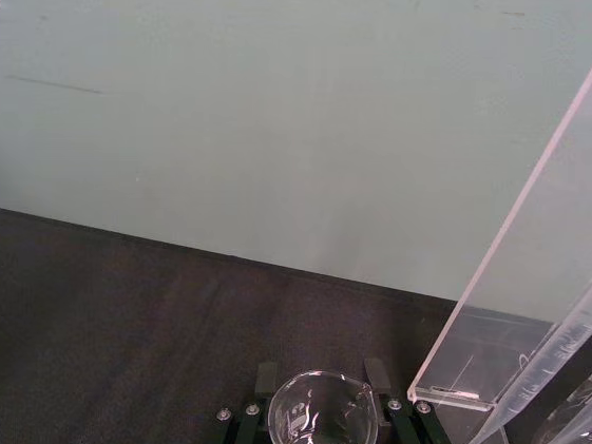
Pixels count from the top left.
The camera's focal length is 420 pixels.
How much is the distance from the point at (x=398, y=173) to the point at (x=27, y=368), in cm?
42.1 cm
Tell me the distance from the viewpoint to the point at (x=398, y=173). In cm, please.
50.9 cm
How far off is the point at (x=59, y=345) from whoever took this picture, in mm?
216 mm
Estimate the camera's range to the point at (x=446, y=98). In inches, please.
17.5 in
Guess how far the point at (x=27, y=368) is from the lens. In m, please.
0.204 m
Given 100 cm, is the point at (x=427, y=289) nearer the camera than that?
yes
